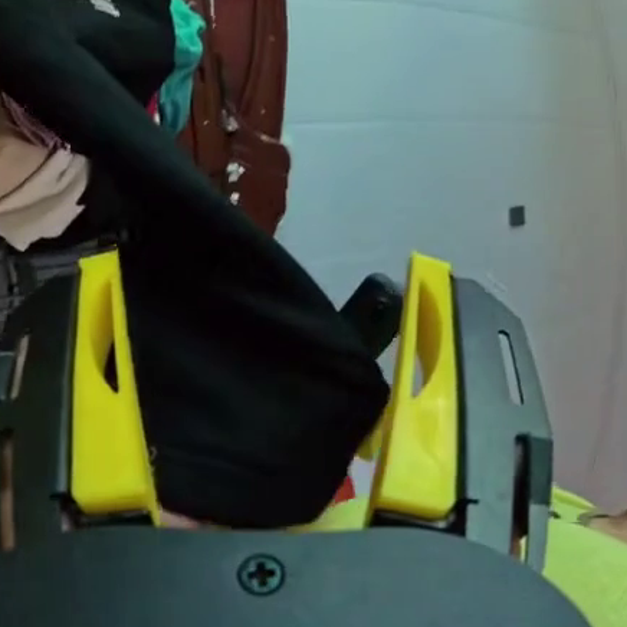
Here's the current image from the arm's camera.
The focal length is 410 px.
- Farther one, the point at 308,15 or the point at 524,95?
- the point at 524,95
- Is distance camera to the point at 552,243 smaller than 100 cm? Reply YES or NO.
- NO
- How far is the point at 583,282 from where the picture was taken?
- Roughly 263 cm.
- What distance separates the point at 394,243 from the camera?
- The camera is 224 cm from the point at 394,243.
